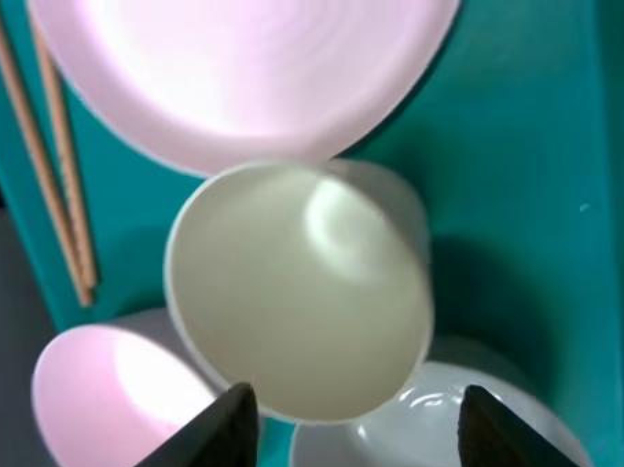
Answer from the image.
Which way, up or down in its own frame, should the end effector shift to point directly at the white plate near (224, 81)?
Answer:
up
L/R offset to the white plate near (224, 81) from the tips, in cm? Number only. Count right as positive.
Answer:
-5.8
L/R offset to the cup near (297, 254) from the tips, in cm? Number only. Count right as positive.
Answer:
-2.5
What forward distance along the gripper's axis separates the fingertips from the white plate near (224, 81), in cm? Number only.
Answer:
13.4
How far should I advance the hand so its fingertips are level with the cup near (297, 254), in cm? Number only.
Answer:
9.7
